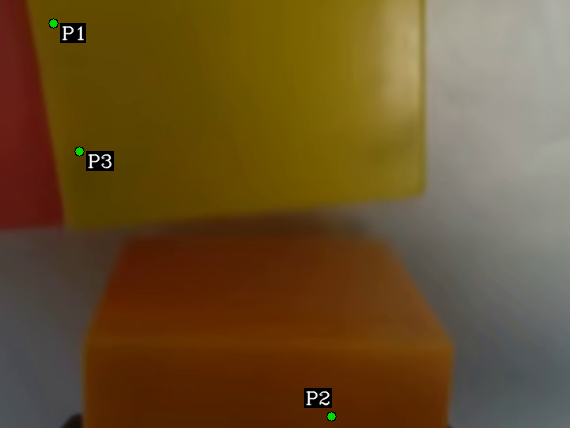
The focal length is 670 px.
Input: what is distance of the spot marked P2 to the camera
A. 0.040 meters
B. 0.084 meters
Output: B
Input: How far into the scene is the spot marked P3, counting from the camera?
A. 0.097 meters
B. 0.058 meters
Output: A
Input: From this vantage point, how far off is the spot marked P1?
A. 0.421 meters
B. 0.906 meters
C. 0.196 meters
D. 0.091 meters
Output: D
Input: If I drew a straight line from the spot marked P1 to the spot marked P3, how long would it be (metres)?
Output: 0.018 meters.
